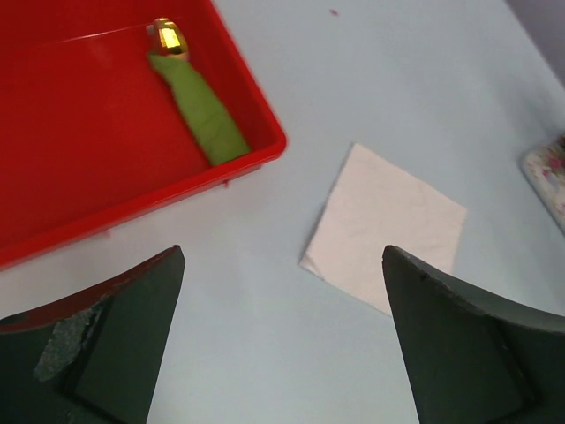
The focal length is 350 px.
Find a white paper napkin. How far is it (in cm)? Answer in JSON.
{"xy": [380, 207], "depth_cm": 48.4}
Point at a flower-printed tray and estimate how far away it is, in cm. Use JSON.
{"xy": [544, 162], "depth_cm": 58.2}
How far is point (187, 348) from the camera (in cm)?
37.8
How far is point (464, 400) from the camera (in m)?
0.083
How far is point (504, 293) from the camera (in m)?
0.494
